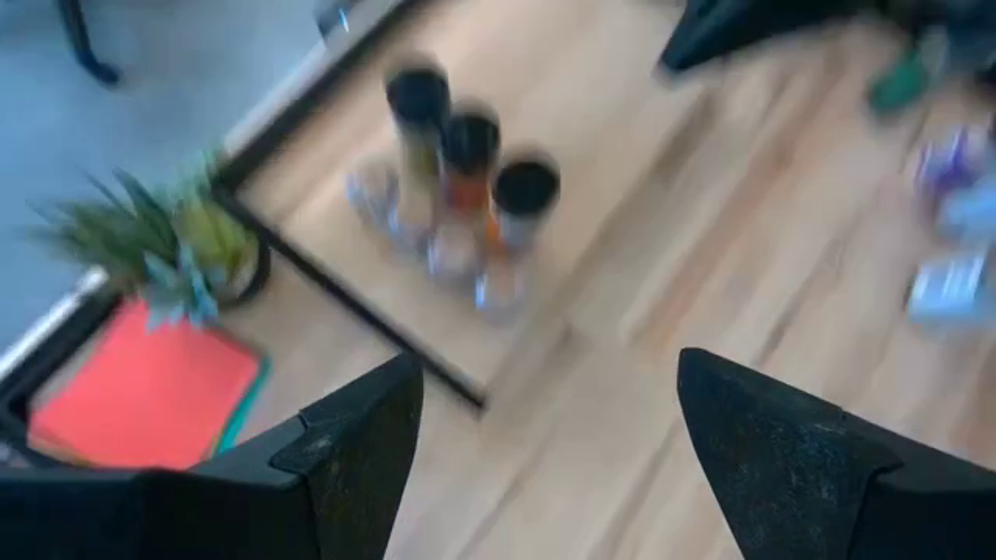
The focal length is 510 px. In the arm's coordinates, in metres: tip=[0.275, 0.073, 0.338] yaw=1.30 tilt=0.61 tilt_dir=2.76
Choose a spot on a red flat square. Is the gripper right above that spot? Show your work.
Red flat square: at (148, 381)
Spot straight below the gripper: (485, 406)
Offset right in the picture ~ -0.277 m
Offset up in the picture ~ 0.019 m
Picture right, in the arm's axes = (cos(yaw), sin(yaw)) = (cos(1.30), sin(1.30)) = (0.267, 0.964)
Picture up, in the arm's axes = (-sin(yaw), cos(yaw)) = (-0.964, 0.267)
Move = offset right * picture right + offset up * picture up = -0.277 * (0.267, 0.964) + 0.019 * (-0.964, 0.267) = (-0.092, -0.262) m
Goal = tip + move = (0.275, 0.073) + (-0.092, -0.262) = (0.183, -0.189) m
Distance to move = sqrt((-0.092)**2 + (-0.262)**2) = 0.278 m
Lined up (within 0.02 m)? 0.278 >= 0.02, so no
